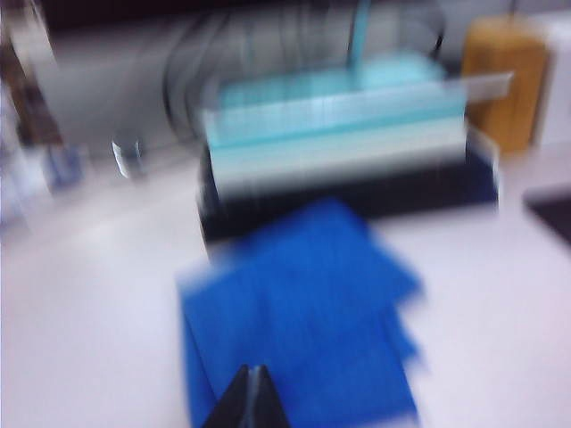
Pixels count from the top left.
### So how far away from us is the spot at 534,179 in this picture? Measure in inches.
18.0 inches

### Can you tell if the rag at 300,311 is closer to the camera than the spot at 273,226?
yes

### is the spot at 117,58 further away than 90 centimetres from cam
no

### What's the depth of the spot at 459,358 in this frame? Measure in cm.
27.8 centimetres

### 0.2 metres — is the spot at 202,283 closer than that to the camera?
no

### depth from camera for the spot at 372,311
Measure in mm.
306 millimetres

